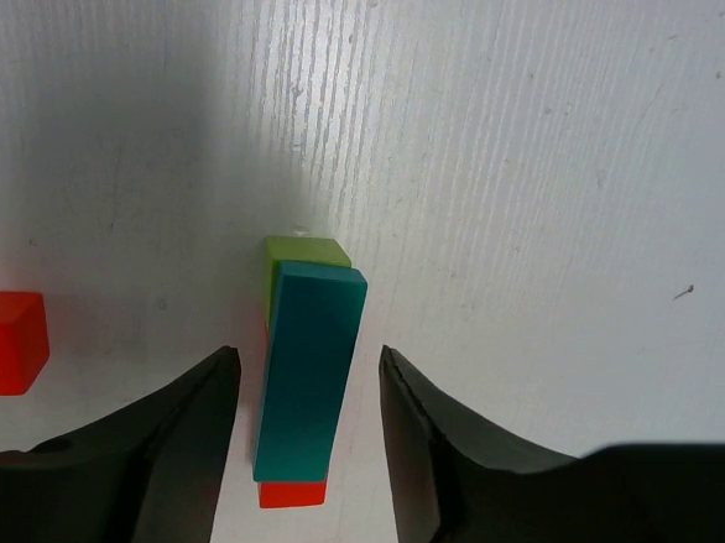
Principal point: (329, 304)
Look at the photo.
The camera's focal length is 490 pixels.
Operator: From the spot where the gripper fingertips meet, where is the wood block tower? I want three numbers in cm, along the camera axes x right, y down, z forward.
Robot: 0.0, 0.4, -0.2
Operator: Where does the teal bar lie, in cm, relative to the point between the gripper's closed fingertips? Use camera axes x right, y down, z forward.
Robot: 0.1, -0.6, -0.6
